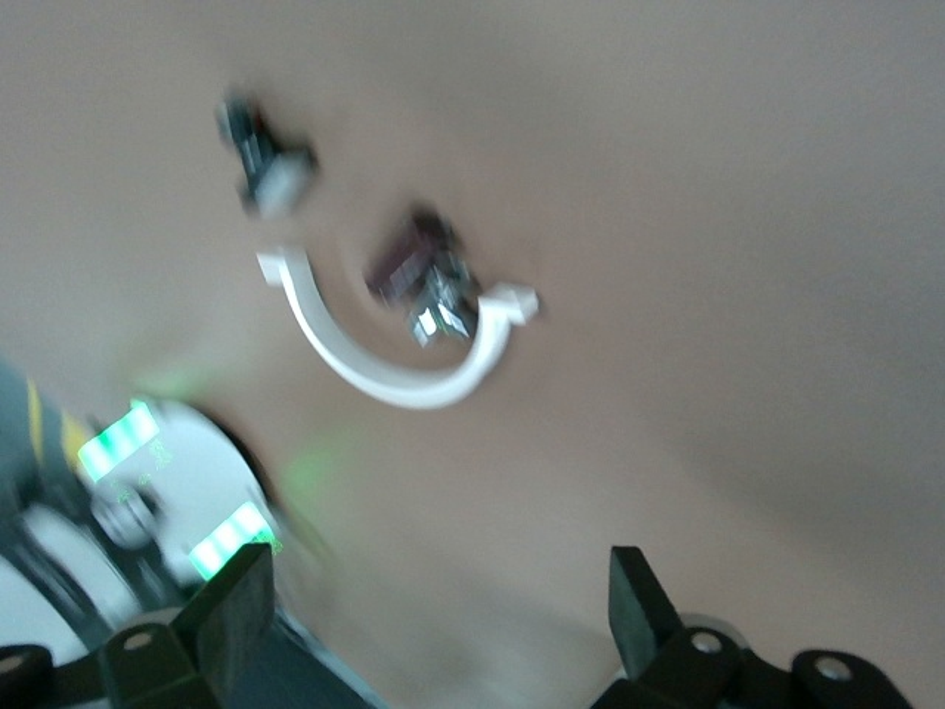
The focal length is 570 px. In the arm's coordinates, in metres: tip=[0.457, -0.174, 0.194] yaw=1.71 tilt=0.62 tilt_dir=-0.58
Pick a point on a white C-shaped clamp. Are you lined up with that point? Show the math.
White C-shaped clamp: pixel (507, 306)
Where the gripper would land if lowered straight down: (609, 302)
Offset right in the image ≈ -0.055 m
Offset up in the image ≈ -0.005 m
Image right, in the arm's axes = (cos(yaw), sin(yaw)) = (cos(1.71), sin(1.71)) = (-0.139, 0.990)
Image up, in the arm's axes = (-sin(yaw), cos(yaw)) = (-0.990, -0.139)
Move = offset right × image right + offset up × image up = -0.055 × (-0.139, 0.990) + (-0.005) × (-0.990, -0.139) = (0.013, -0.054) m
Goal = tip + move = (0.457, -0.174) + (0.013, -0.054) = (0.470, -0.228) m
Distance to move = √(0.013² + (-0.054)²) = 0.056 m
Lined up (within 0.02 m)? 0.056 ≥ 0.02, so no
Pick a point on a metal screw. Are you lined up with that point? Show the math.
Metal screw: pixel (832, 668)
Where the gripper would land if lowered straight down: (609, 302)
Offset right in the image ≈ 0.087 m
Offset up in the image ≈ 0.043 m, ignoring height (the point only appears below the landing spot because of the viewpoint)
Image right, in the arm's axes = (cos(yaw), sin(yaw)) = (cos(1.71), sin(1.71)) = (-0.139, 0.990)
Image up, in the arm's axes = (-sin(yaw), cos(yaw)) = (-0.990, -0.139)
Move = offset right × image right + offset up × image up = 0.087 × (-0.139, 0.990) + 0.043 × (-0.990, -0.139) = (-0.055, 0.080) m
Goal = tip + move = (0.457, -0.174) + (-0.055, 0.080) = (0.402, -0.094) m
Distance to move = √((-0.055)² + 0.080²) = 0.097 m
Lined up (within 0.02 m)? 0.097 ≥ 0.02, so no
